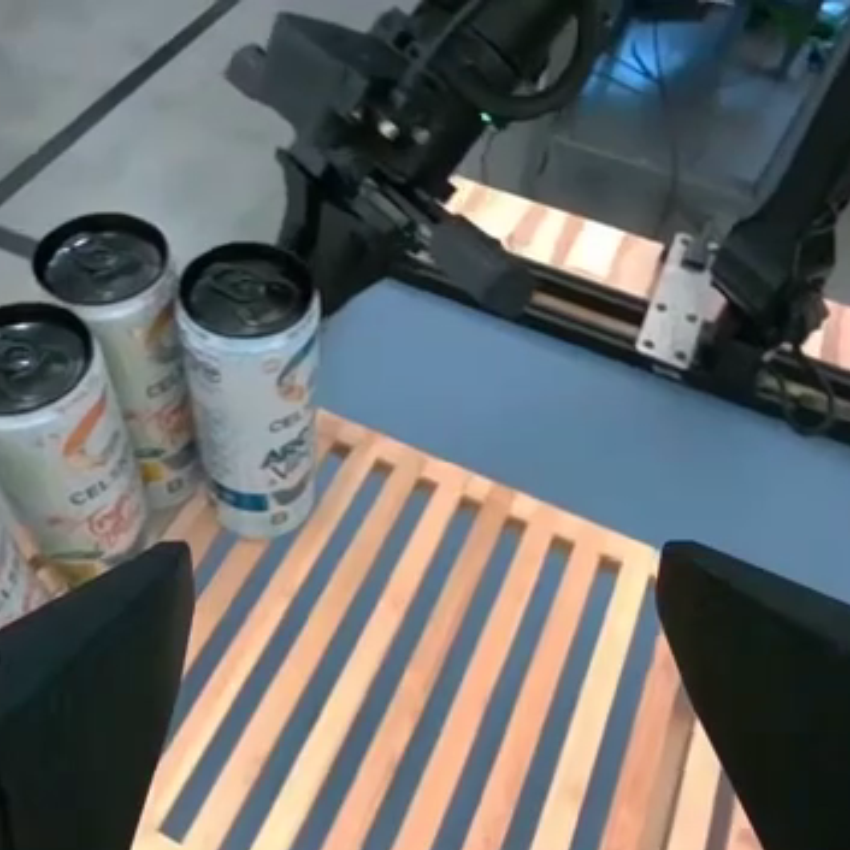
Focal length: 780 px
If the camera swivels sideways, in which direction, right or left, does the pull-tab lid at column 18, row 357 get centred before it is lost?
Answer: left
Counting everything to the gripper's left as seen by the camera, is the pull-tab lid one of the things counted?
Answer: yes
